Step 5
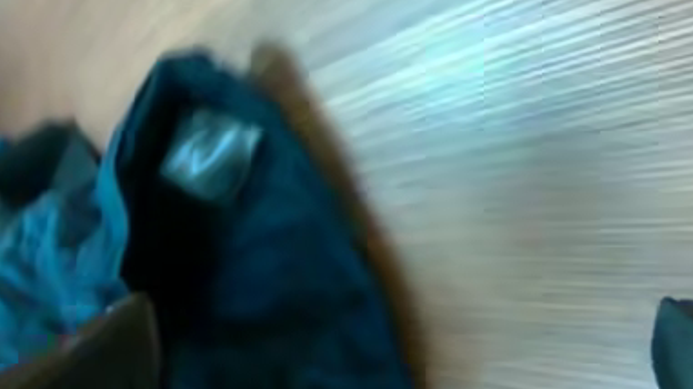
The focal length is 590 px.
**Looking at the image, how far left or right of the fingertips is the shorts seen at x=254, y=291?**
Something like 60 mm left.

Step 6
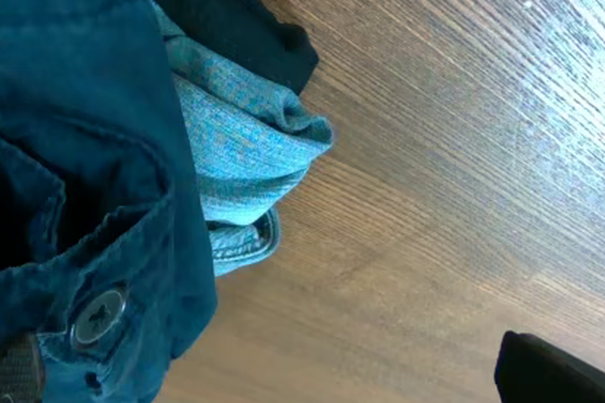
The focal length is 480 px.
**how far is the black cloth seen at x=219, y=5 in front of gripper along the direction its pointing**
About 85 mm, forward only.

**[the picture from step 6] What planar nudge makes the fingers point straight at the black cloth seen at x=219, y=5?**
Go 19 mm left and 59 mm up.

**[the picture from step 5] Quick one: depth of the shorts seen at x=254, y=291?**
About 212 mm.

